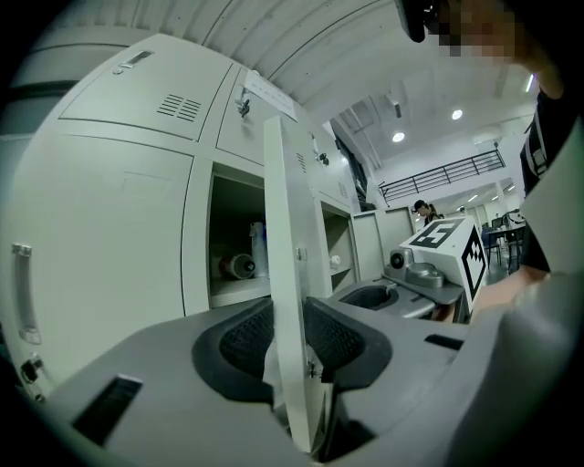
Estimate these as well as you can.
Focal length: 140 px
By my estimate, the surface at (199, 244) is 157 millimetres from the camera.
By my estimate, the surface at (200, 160) is 174 millimetres from the camera.
By my estimate, the surface at (377, 171) is 5640 millimetres from the camera.
By my estimate, the surface at (348, 254) is 605 millimetres from the camera.
By my estimate, the surface at (416, 274) is 105 millimetres from the camera.
By my estimate, the surface at (212, 147) is 191 millimetres from the camera.
Along the camera's viewing axis, the surface at (236, 223) is 584 millimetres out.
